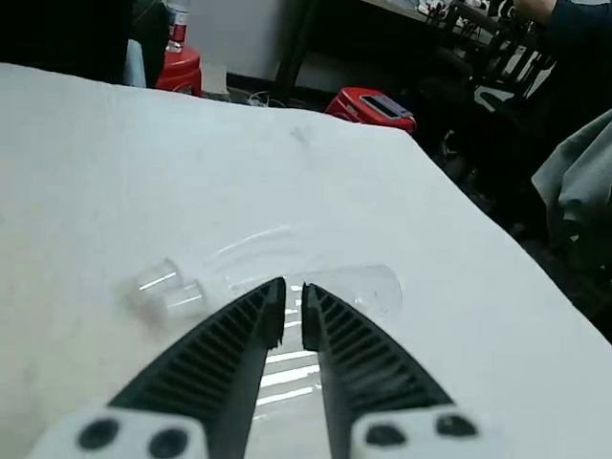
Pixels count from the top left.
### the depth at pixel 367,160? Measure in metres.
0.471 metres

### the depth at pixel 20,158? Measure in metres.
0.295 metres

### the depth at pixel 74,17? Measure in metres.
0.484 metres

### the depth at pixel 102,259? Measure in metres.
0.258 metres

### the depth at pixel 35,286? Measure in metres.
0.231 metres

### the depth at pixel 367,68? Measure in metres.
1.905 metres

